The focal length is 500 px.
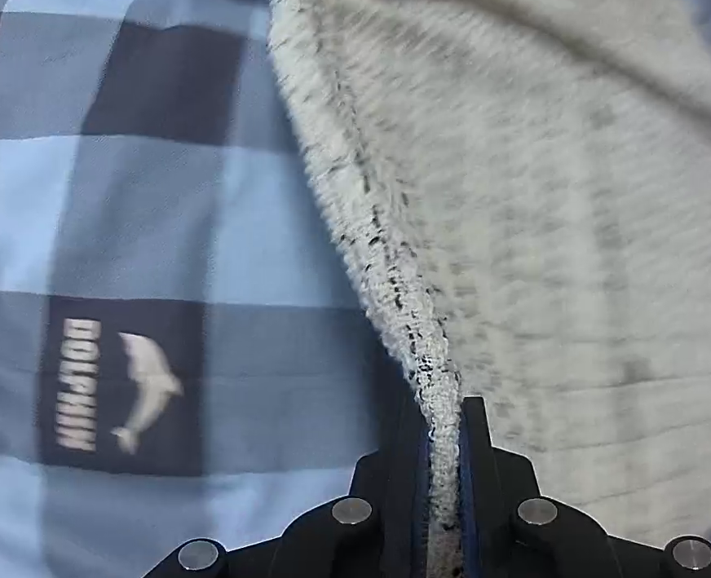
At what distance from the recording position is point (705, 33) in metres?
0.448

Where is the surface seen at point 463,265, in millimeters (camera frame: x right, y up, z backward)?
(53, 11, -241)

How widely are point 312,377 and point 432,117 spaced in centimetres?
14.7

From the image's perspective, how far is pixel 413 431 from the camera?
0.340 ft

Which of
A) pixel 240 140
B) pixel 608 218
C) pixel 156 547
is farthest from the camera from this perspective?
pixel 608 218

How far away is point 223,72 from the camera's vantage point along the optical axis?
0.221m

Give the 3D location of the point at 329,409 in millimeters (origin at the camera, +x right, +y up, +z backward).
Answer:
(-11, -49, -203)

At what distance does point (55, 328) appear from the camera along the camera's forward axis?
172 millimetres

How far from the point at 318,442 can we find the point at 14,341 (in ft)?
0.430

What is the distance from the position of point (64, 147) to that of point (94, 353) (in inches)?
3.52

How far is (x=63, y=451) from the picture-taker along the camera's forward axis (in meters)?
0.162

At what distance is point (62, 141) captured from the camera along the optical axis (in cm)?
18.9

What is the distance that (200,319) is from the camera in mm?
194

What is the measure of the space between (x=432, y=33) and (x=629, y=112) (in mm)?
170

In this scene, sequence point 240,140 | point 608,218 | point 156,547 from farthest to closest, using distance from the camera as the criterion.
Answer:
1. point 608,218
2. point 240,140
3. point 156,547

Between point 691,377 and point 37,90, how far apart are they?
40.9cm

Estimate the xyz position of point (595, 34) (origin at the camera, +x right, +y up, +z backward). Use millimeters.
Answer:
(179, 199, -320)

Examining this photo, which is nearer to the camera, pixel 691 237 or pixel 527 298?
pixel 527 298

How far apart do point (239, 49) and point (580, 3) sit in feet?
0.906

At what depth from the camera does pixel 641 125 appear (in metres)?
0.320

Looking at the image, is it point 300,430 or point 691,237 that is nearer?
point 300,430

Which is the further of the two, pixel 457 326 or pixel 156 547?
pixel 457 326

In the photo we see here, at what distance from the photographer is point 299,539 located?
0.073m
